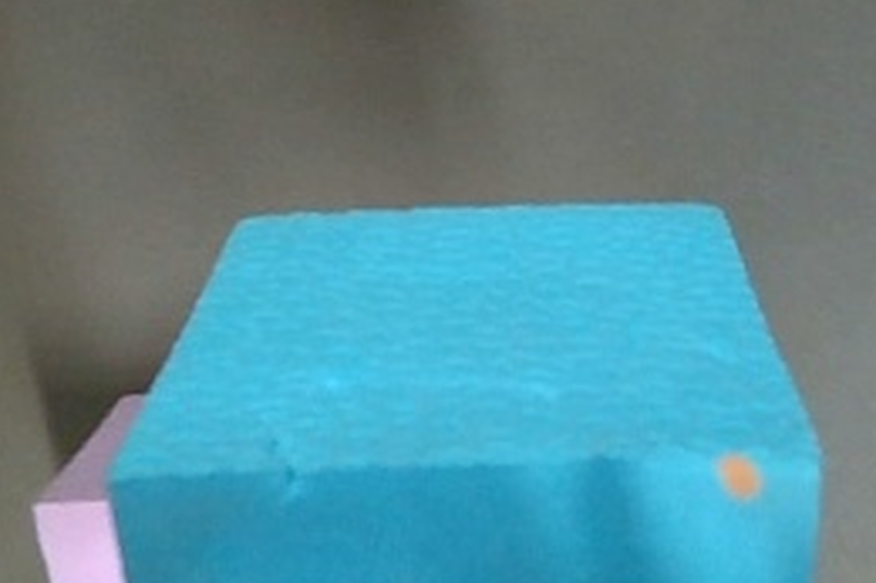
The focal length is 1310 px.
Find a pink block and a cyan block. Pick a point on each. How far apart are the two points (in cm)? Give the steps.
Pink block: at (79, 544), depth: about 28.9 cm
Cyan block: at (466, 476), depth: about 10.7 cm
Gap across the image: about 12.0 cm
Depth gap = 28.9 - 10.7 = 18.2 cm
Total distance = sqrt(gap across the image^2 + depth gap^2) = sqrt(12.0^2 + 18.2^2) = 21.8 cm
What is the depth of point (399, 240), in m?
0.15
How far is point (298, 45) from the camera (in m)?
0.34
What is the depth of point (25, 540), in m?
0.36
